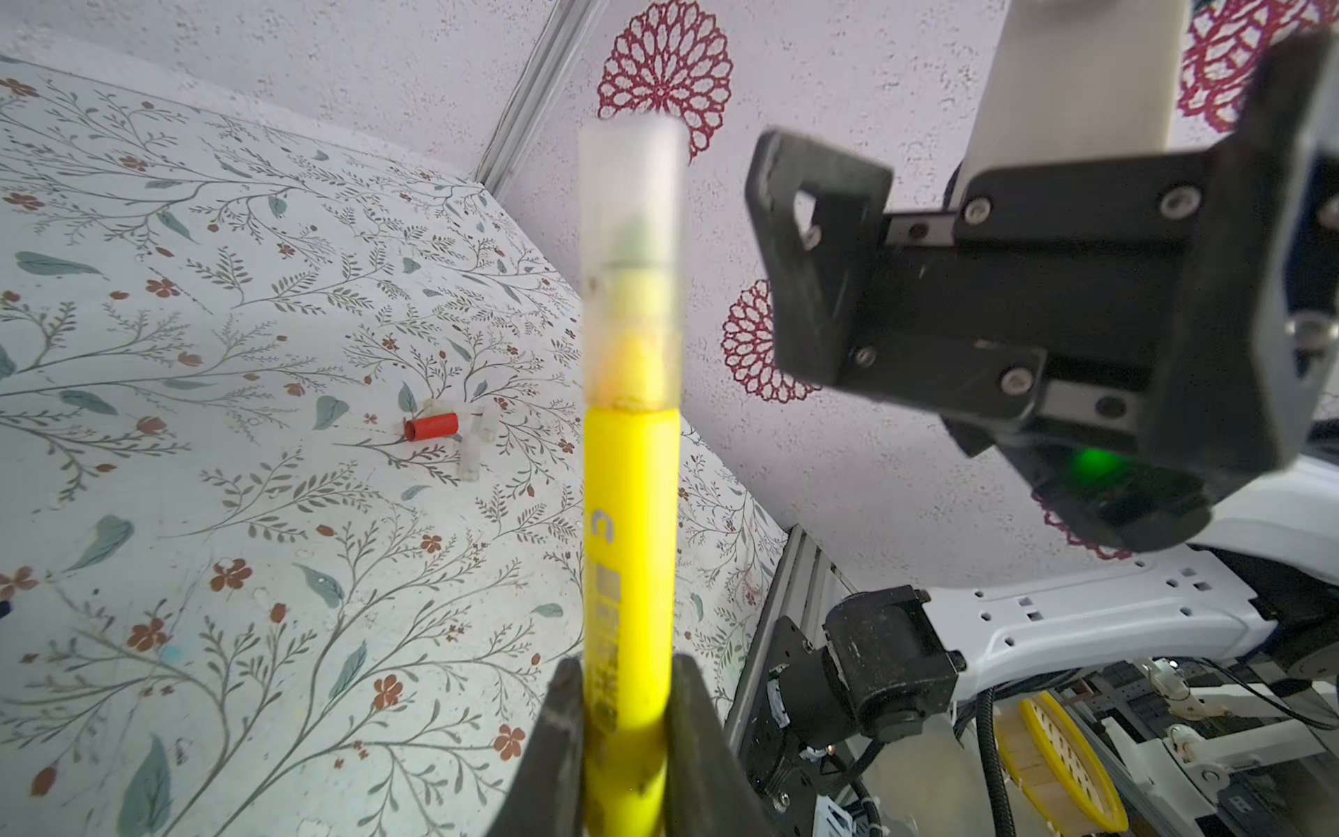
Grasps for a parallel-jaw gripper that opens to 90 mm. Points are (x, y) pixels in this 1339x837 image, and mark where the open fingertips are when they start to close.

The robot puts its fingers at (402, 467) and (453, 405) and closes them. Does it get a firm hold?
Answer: No

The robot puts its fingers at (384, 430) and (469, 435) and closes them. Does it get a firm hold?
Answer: Yes

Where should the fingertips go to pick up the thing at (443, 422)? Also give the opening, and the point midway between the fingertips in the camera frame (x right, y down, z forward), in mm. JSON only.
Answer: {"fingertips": [[377, 439], [474, 427]], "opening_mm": 82, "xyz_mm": [-158, 15, 370]}

